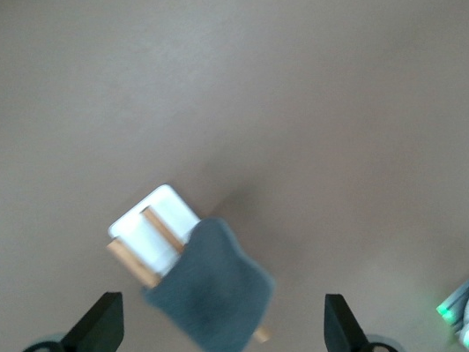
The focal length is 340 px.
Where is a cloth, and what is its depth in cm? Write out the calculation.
Position in the image: (215, 293)
Edges: (180, 257), (257, 326)
Span in the image = √((257 - 180)² + (326 - 257)²) = 103 px
True span ≈ 13.4 cm
Depth = focal length · true span / span in the image = 340 · 13.4 / 103 = 44.2 cm
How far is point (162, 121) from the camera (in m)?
0.487
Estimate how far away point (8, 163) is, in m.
0.454
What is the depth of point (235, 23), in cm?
49.0
